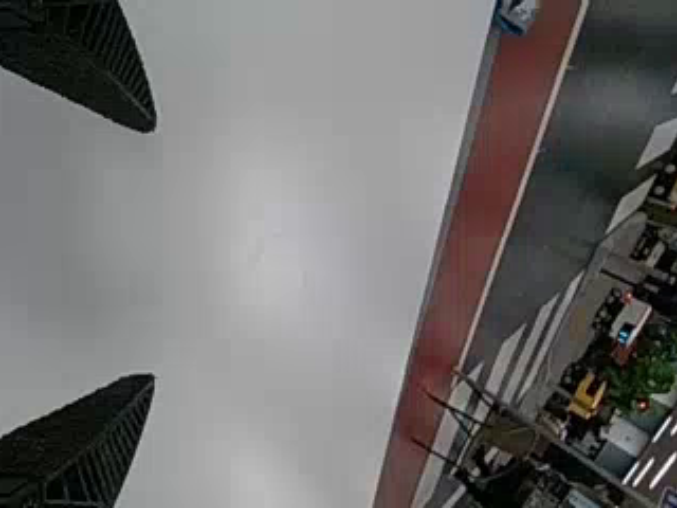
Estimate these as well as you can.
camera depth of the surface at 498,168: 266.1 cm
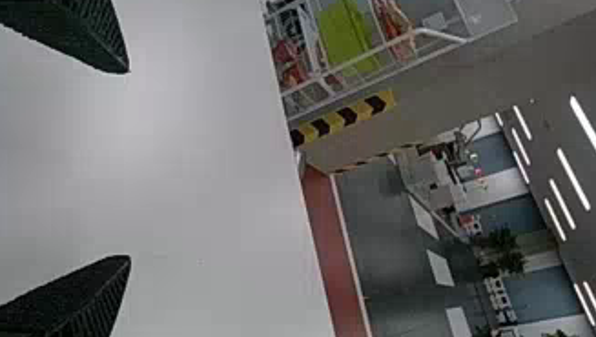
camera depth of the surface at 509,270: 1054.0 cm
